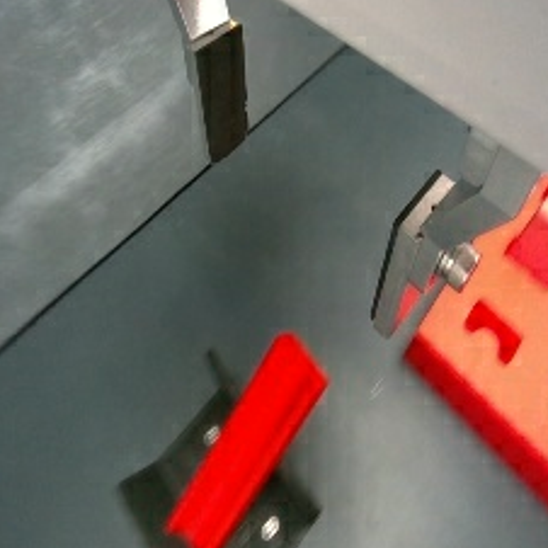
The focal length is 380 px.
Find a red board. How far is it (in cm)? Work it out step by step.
Pixel: (280, 396)
Endpoints: (217, 441), (271, 474)
Span in the image = √((271 - 217)² + (474 - 441)²) = 63 px
Real span ≈ 4.4 cm
Distance from the camera = focal length · real span / span in the image = 380 · 4.4 / 63 = 26.5 cm
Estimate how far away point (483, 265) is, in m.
0.340
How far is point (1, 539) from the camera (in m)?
0.315
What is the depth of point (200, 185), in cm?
43.9
